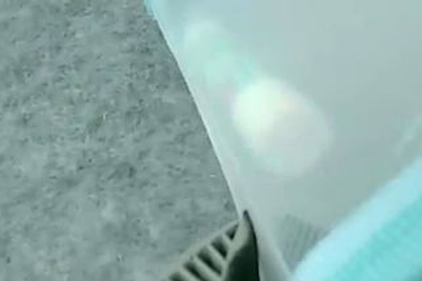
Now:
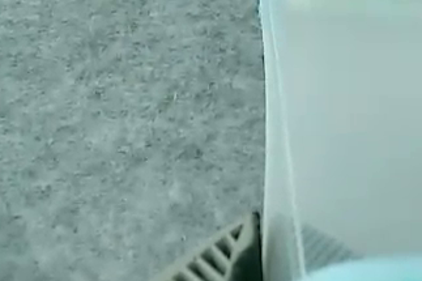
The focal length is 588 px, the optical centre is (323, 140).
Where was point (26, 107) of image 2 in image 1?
out of view
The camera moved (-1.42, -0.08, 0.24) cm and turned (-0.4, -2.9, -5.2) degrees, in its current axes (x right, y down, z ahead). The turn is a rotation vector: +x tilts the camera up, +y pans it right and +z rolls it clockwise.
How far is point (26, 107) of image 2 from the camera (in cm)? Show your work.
Same point in image 1: out of view, so can't triangulate
Depth by eye ≈ 23.2 cm
